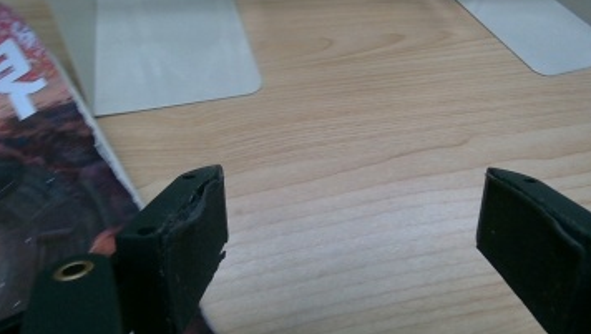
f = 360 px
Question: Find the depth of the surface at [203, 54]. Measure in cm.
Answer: 21.1 cm

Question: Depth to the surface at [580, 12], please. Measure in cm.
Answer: 26.3 cm

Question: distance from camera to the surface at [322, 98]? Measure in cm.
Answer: 19.5 cm

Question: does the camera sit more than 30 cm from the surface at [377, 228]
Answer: No

